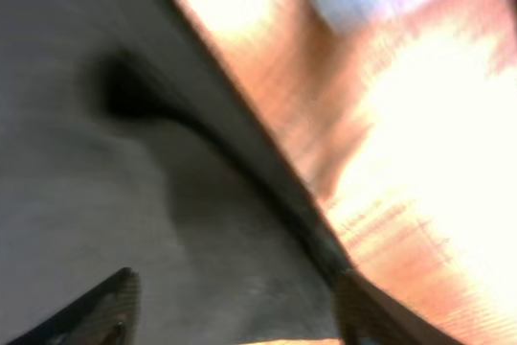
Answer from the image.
Q: gripper to the grey cloth at (x=73, y=199) move?? left right up down fwd back
A: Left by 66mm / up by 8mm / forward by 37mm.
